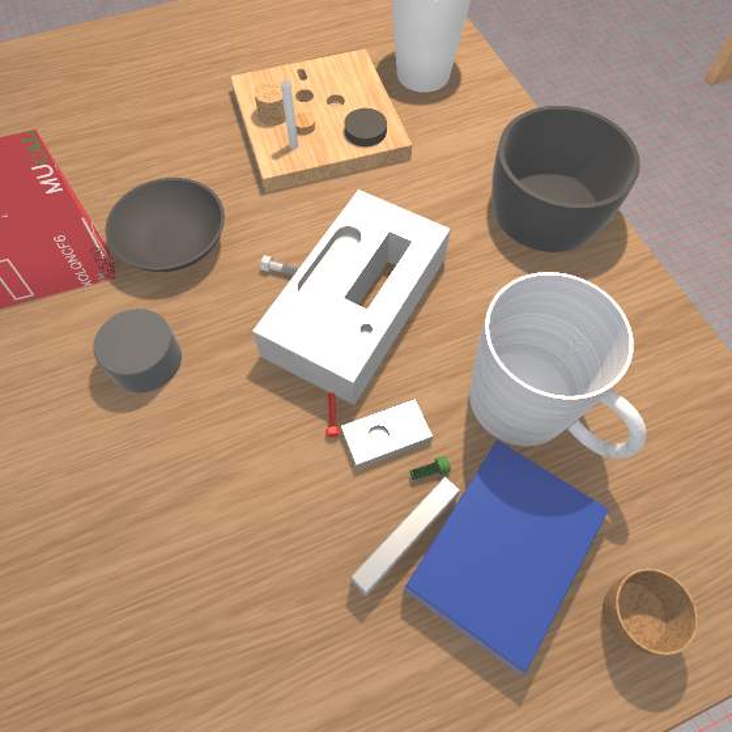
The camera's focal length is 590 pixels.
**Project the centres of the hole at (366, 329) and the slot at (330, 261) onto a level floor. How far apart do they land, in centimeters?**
6.9

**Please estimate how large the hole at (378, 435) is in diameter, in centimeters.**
1.6

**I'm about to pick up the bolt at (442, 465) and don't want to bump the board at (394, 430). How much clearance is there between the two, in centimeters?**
1.5

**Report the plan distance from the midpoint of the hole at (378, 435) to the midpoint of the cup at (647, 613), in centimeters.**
20.6

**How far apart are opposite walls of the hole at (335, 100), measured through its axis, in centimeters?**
1.9

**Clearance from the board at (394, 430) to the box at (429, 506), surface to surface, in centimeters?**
3.3

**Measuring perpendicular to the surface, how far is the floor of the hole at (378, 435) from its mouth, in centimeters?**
0.5

